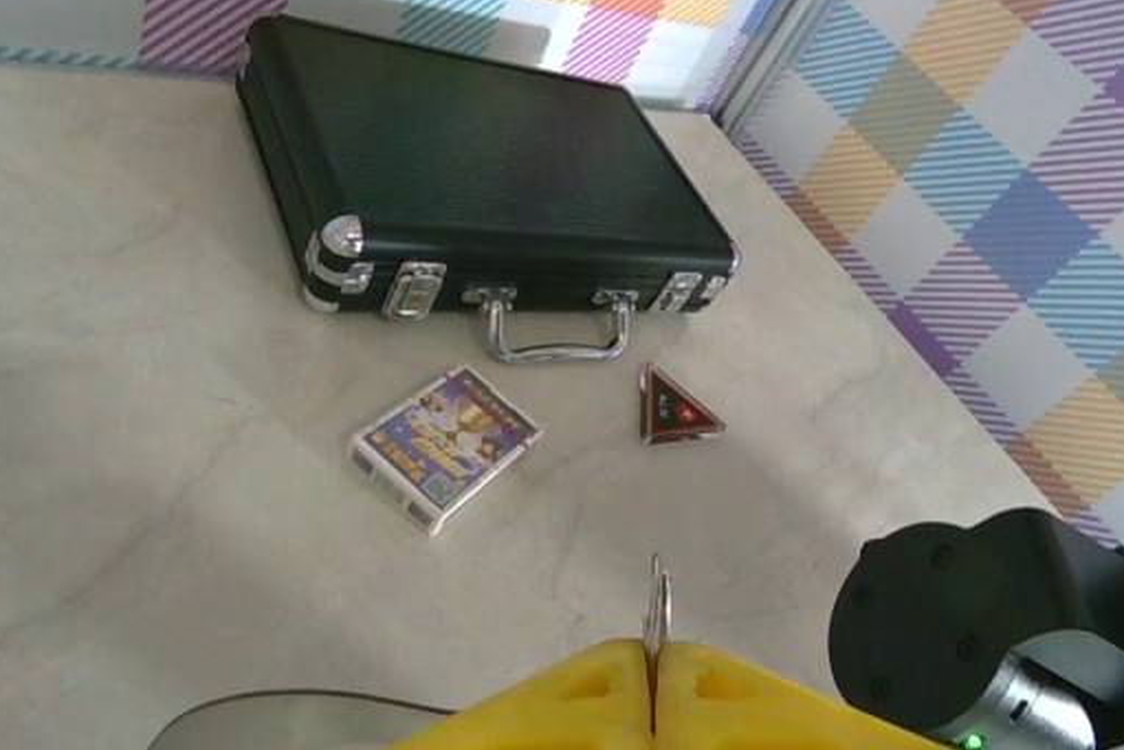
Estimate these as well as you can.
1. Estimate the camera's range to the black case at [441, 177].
50.0 cm or so.
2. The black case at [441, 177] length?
It's about 31.5 cm long.
